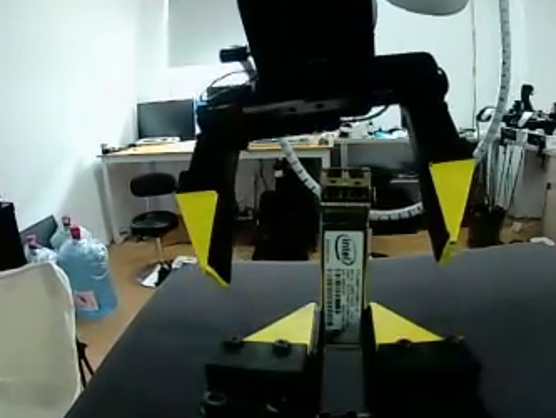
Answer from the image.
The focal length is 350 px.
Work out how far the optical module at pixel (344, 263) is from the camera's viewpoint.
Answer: ~10.4cm
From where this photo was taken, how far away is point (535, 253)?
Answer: ~48.5cm
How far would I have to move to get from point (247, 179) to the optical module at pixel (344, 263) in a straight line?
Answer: ~289.5cm
